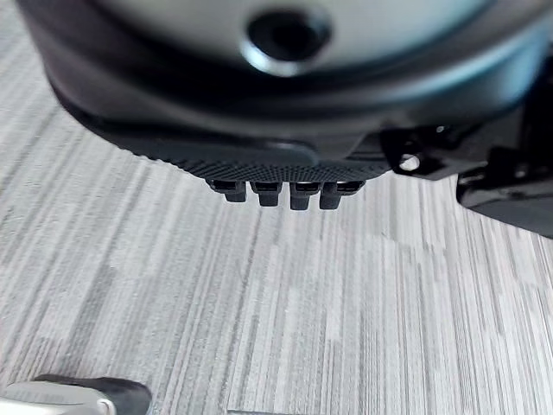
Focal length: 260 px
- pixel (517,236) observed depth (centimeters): 107.3
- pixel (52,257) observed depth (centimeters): 50.0
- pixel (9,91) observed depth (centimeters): 55.8
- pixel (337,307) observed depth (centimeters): 68.9
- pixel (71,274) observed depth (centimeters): 50.2
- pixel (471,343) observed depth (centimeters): 82.3
